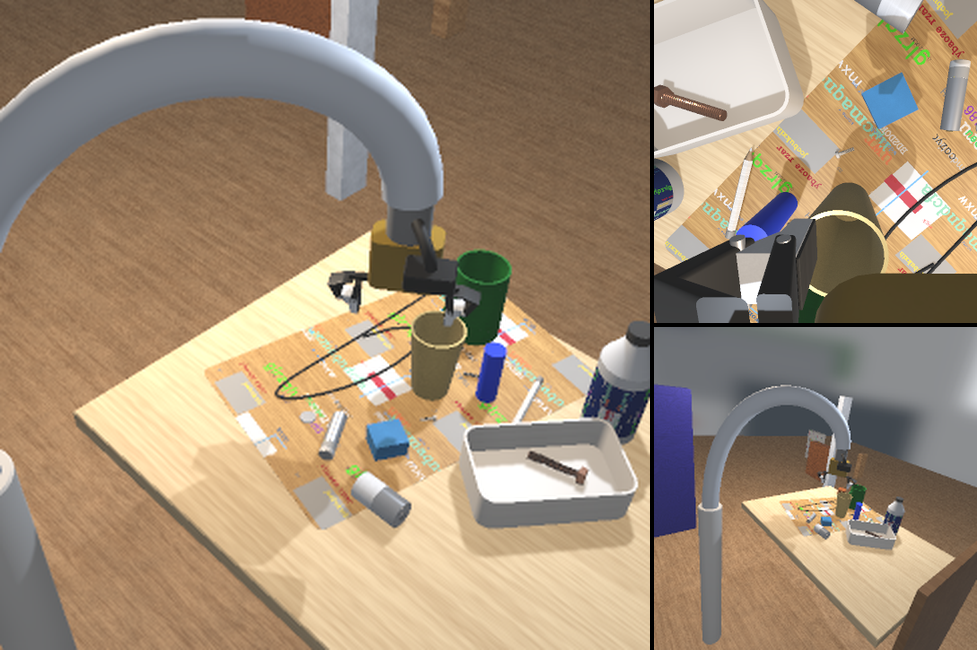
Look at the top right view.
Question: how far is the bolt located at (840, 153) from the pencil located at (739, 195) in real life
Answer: Best guess: 4.7 in.

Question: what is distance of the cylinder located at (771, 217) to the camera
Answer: It's roughly 8.1 in from the lens.

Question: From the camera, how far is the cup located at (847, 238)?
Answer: Roughly 8.7 in from the viewpoint.

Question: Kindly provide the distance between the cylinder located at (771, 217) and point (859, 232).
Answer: Just about 3.4 in.

